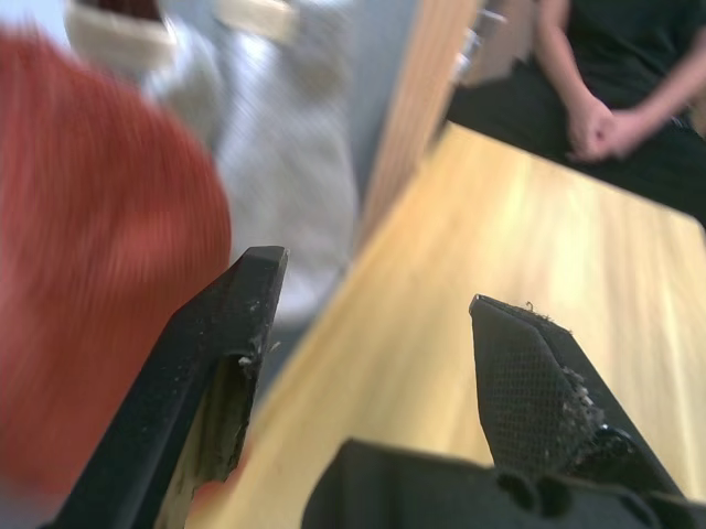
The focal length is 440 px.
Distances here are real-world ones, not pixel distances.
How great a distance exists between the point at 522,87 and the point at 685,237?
2.012 ft

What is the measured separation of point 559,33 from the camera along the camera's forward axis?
84.3 cm

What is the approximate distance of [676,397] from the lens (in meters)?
0.253

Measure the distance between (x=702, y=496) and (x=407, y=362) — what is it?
164mm

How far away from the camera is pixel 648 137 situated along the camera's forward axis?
824 millimetres

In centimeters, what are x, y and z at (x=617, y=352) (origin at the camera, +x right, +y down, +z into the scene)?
(17.2, 5.8, 27.8)

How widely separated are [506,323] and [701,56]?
1.026 metres

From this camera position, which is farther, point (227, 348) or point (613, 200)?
point (613, 200)

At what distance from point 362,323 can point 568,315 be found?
0.474 ft

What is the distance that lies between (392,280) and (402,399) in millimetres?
99

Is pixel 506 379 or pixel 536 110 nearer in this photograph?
pixel 506 379

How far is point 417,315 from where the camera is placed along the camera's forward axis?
0.303 m

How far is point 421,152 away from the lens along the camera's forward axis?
0.439m

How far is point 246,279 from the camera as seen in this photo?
7.9 centimetres

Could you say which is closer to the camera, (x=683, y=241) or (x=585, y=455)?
(x=585, y=455)

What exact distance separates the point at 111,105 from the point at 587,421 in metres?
0.096

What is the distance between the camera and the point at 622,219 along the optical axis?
0.367 m

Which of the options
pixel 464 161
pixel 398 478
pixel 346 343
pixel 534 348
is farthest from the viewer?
pixel 464 161

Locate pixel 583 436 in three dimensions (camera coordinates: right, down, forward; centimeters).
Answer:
(3.3, 2.5, 6.2)

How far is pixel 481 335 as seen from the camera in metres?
0.098

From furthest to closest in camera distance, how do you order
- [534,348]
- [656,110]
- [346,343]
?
[656,110]
[346,343]
[534,348]

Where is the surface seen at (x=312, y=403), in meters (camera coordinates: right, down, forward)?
(-0.024, 0.084, 0.258)

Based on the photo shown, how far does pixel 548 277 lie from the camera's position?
32.7 centimetres
